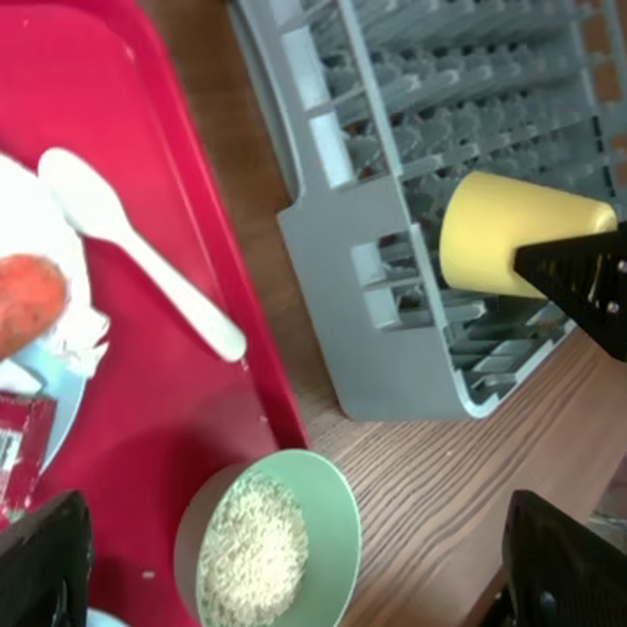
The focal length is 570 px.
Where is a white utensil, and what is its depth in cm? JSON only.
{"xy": [74, 181], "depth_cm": 29.0}
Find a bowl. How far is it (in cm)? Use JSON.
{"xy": [299, 468], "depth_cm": 34.8}
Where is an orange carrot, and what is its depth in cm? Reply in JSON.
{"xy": [4, 308], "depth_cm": 23.7}
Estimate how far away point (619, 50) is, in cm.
62.4
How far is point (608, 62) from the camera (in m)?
0.634
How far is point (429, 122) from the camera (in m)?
0.498
